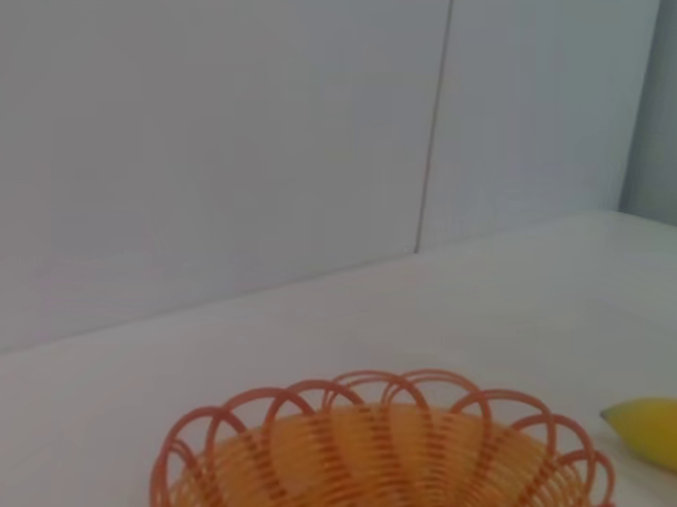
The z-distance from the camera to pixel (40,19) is 421 mm.
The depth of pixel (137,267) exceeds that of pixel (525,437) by 145 mm.
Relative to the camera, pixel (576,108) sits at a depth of 847 mm.
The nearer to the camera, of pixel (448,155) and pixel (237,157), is pixel (237,157).
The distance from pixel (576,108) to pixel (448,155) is 203 mm.
